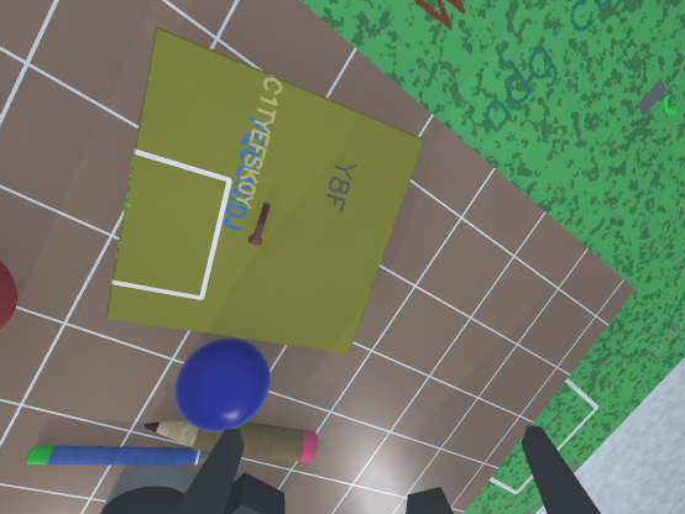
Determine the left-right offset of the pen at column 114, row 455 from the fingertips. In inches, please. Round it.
5 left
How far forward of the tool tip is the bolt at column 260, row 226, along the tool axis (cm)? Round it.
5
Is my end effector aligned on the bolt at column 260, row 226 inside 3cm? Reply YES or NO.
NO.
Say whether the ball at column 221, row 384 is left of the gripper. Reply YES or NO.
YES.
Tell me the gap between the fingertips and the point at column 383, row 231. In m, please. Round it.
0.08
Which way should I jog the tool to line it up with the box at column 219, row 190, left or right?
left
